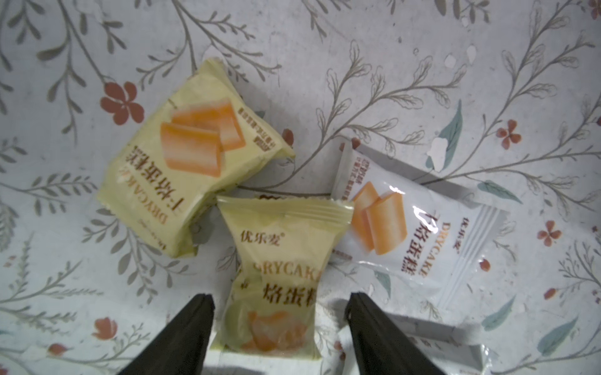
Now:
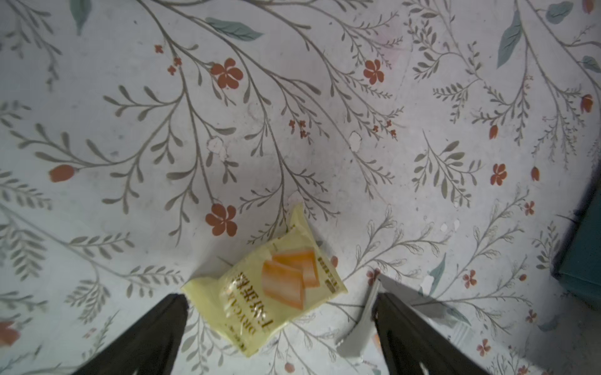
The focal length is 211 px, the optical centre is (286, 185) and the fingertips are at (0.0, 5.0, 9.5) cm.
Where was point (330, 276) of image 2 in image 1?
[260, 132]
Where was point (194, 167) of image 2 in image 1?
[67, 38]
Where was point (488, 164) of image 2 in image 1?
out of view
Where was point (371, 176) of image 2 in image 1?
[315, 2]
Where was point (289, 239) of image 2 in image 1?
[192, 92]
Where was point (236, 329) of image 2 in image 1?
[147, 222]
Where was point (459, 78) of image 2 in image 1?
out of view
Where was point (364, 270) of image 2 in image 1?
[335, 143]
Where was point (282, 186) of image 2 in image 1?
[188, 42]
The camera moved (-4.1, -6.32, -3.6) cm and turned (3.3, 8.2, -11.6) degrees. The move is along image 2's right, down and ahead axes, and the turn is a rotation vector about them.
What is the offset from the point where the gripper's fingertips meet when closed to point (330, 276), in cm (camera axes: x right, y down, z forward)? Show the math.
Match in image 1: (260, 132)
Lens distortion: small
Corrected for the turn = (260, 132) rotated by (-3.3, -8.2, 11.6) degrees = (240, 136)
Parallax in y = 136 - 276 = -140 px
Pixels from centre = 136 - 185 = -49 px
Depth = (focal length * move down - pixels from centre * move ahead) / parallax = (211 * (-6.32) - (-49) * (-3.6)) / (-140) = (-1333.52 - 176.4) / (-140) = -1509.92 / (-140) = 10.8 cm
Right of the camera ≈ 2.3 cm
Down from the camera ≈ 4.4 cm
From the fingertips = (right, down, depth) - fingertips = (2.3, 4.4, 10.8) - (0.0, 5.0, 9.5) = (2.3, -0.6, 1.3) cm
Between the fingers? maybe
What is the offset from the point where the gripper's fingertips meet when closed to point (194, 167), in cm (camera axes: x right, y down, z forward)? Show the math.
Match in image 1: (67, 38)
Lens distortion: small
Corrected for the turn = (67, 38) rotated by (-3.3, -8.2, 11.6) degrees = (47, -15)
Parallax in y = -15 - 167 = -182 px
Pixels from centre = -15 - 185 = -200 px
Depth = (focal length * move down - pixels from centre * move ahead) / parallax = (211 * (-6.32) - (-200) * (-3.6)) / (-182) = (-1333.52 - 720) / (-182) = -2053.52 / (-182) = 11.3 cm
Right of the camera = (x - centre x) * depth / focal length = (194 - 286) * 11.3 / 211 = -4.9 cm
Down from the camera = (y - centre y) * depth / focal length = (167 - 185) * 11.3 / 211 = -1.0 cm
From the fingertips = (right, down, depth) - fingertips = (-4.9, -1.0, 11.3) - (0.0, 5.0, 9.5) = (-4.9, -6.0, 1.8) cm
Between the fingers? no
